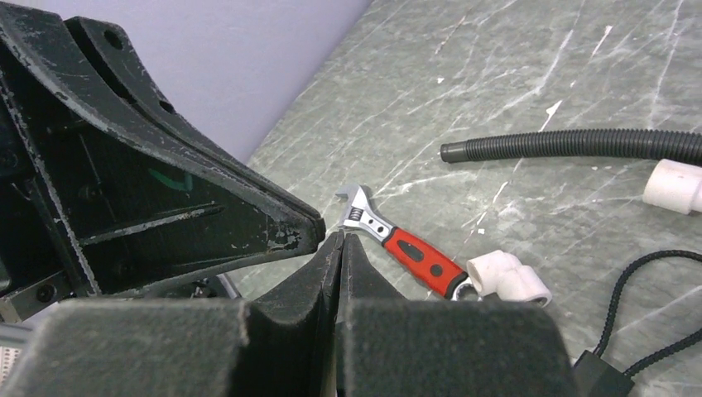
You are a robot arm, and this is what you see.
Input: Let me know if the black corrugated hose at pixel <627, 144> or the red-handled wrench is nearer to the fingertips.
Output: red-handled wrench
Input: how far ahead along the gripper direction is the white elbow fitting at pixel <674, 186>
Measure in cm. Just the number.
Output: 9.9
Input: Is the white elbow fitting at pixel <674, 186> left or right of the gripper, and by how much (cm)? Just the number. Count left as positive.
Output: -24.7
